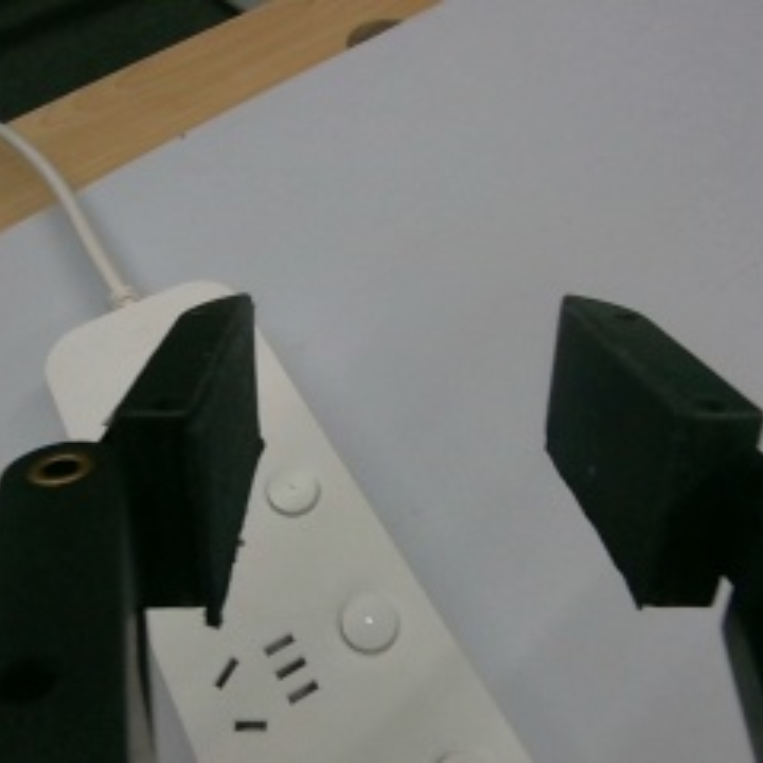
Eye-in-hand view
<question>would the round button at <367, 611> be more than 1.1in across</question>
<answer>No</answer>
